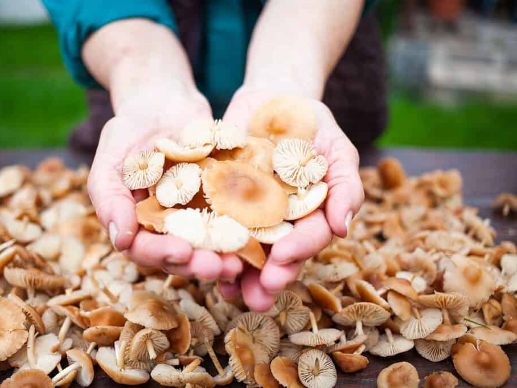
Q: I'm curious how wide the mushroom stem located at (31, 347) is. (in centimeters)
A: About 0.4 centimeters, judging by the image.
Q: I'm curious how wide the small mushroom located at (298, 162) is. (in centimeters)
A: About 3.1 centimeters, judging by the image.
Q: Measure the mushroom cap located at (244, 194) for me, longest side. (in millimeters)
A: That's around 50 millimeters.
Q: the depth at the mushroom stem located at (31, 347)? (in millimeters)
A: Estimated at 438 millimeters.
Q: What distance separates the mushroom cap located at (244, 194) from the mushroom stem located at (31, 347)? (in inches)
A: My estimate is 5.7 inches.
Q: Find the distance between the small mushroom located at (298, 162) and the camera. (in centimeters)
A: 44.8 centimeters or so.
